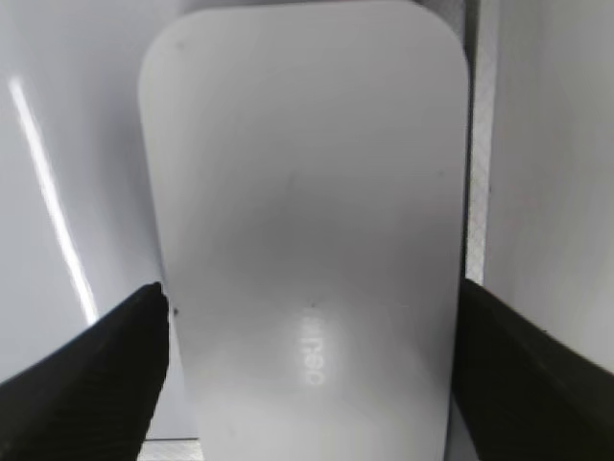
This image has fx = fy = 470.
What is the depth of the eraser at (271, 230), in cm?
9.3
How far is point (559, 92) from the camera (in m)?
0.12
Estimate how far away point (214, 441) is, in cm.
11.4
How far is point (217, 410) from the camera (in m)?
0.11
